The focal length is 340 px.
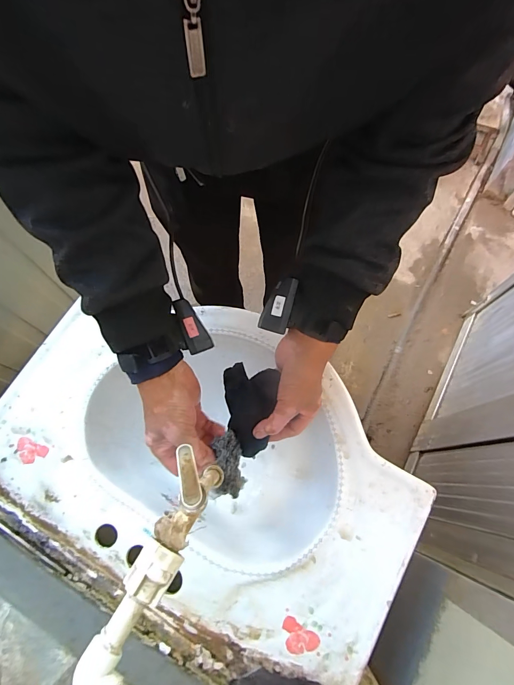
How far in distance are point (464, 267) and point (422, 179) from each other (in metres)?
1.32

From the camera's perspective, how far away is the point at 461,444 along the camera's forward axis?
0.85m

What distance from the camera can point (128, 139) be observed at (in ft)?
0.94

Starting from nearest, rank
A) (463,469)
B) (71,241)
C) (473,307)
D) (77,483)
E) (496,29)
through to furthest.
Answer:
(496,29) → (71,241) → (77,483) → (463,469) → (473,307)

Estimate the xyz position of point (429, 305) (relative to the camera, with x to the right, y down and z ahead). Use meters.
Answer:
(0.701, -0.150, 1.368)

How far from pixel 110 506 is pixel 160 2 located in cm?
52.5

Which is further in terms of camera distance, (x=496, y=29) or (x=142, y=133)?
(x=142, y=133)

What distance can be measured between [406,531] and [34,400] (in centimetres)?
56.8

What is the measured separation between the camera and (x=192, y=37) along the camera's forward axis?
18.7cm

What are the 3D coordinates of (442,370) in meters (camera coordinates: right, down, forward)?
(0.673, 0.104, 1.217)

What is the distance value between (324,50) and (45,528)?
605mm

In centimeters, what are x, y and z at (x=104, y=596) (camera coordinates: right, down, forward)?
(-19.4, 32.6, 44.0)

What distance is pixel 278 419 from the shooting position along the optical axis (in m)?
0.43

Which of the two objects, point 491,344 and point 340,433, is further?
point 491,344

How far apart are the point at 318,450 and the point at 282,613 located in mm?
211

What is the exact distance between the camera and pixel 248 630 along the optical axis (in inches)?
16.98

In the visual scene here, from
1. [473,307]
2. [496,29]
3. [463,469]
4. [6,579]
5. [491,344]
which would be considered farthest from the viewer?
[473,307]

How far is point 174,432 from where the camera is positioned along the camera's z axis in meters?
0.40

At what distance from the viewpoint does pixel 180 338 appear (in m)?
0.41

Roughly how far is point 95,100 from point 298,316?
0.27 meters

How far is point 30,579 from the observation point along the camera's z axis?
40.7 cm

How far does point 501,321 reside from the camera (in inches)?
39.81
